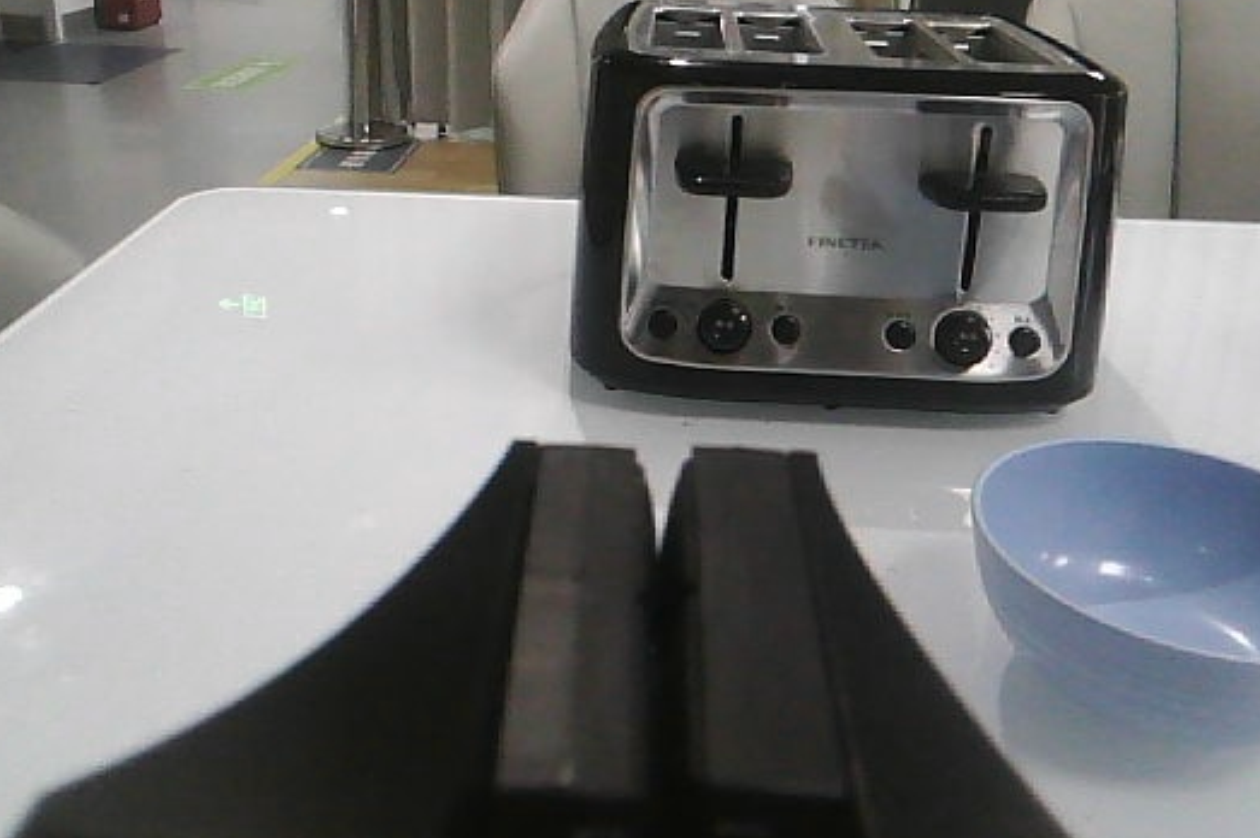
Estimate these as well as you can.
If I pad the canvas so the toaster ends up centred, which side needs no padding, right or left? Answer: left
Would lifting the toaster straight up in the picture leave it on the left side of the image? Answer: no
